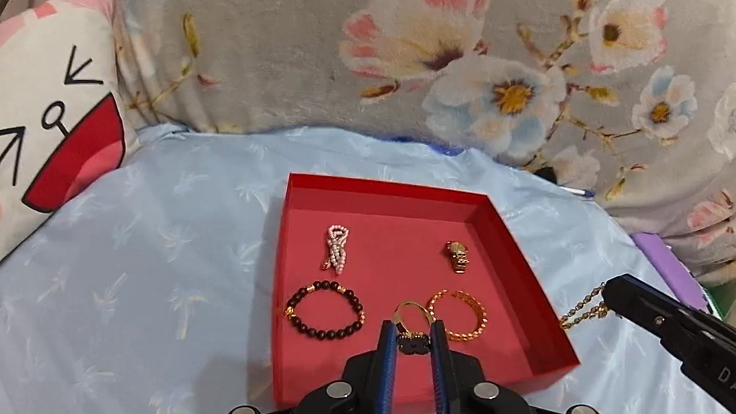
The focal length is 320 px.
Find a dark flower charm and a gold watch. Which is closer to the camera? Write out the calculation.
Dark flower charm: at (412, 344), depth ≈ 12.6 cm
Gold watch: at (457, 256), depth ≈ 34.3 cm
Comparison: 12.6 < 34.3
Closer to the camera: dark flower charm
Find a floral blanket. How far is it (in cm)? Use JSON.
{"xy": [412, 41], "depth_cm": 35.1}
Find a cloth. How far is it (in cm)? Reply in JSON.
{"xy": [154, 299], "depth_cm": 20.6}
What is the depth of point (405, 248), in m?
0.348
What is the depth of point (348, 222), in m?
0.349
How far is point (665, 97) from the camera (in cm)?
38.9
